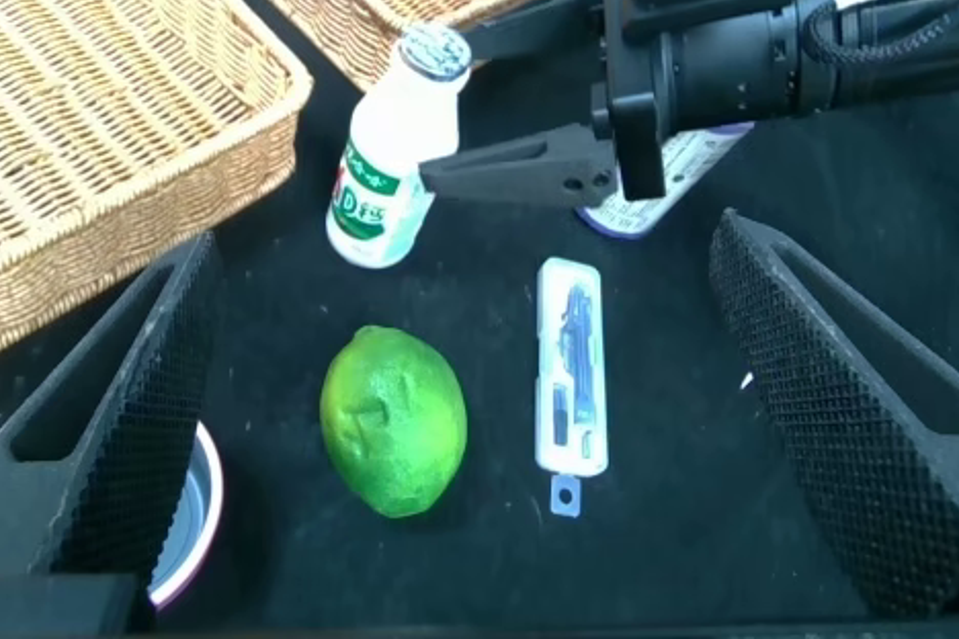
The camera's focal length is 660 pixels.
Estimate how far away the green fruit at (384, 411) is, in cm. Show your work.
Actual span ≈ 7.0 cm
Endpoints: (333, 365), (453, 474)
Span in pixels = √((453 - 333)² + (474 - 365)²) = 162 px
Depth = focal length · actual span / span in pixels = 660 · 7.0 / 162 = 28.5 cm
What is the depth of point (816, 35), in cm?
22.4
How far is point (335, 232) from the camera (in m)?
0.37
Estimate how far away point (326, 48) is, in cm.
44.7
